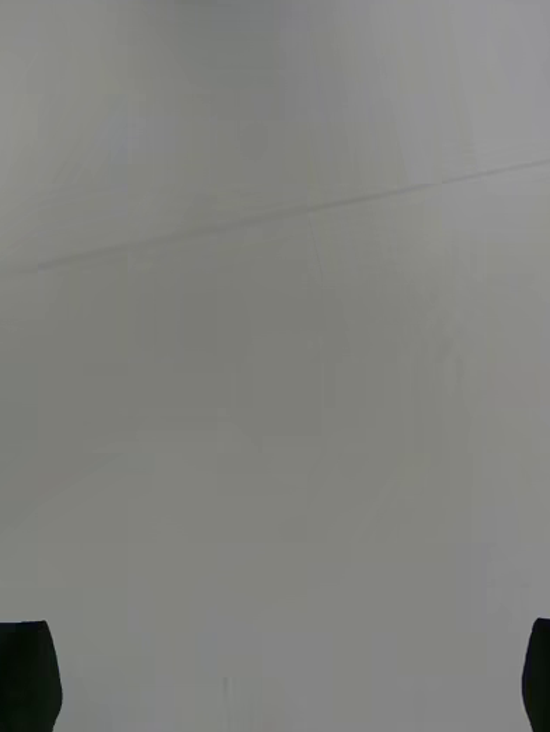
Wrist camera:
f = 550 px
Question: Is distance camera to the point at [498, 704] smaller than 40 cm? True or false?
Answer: True

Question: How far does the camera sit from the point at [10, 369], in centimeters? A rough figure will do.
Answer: ~36 cm

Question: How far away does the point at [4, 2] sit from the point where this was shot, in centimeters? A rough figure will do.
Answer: ~42 cm

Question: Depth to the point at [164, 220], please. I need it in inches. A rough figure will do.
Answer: ~14 in

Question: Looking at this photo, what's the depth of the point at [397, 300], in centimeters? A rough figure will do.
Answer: ~33 cm

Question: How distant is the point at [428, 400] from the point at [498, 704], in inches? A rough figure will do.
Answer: ~6 in

